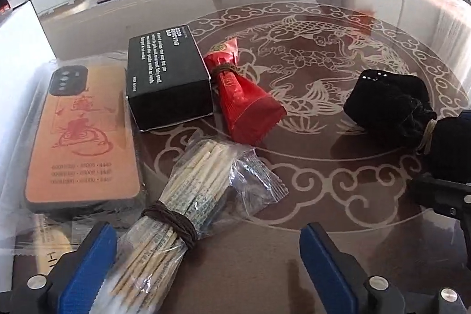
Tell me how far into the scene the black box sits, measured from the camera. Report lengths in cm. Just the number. 18.7
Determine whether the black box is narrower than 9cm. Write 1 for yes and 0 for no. 1
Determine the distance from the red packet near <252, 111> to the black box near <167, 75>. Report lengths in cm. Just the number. 6.6
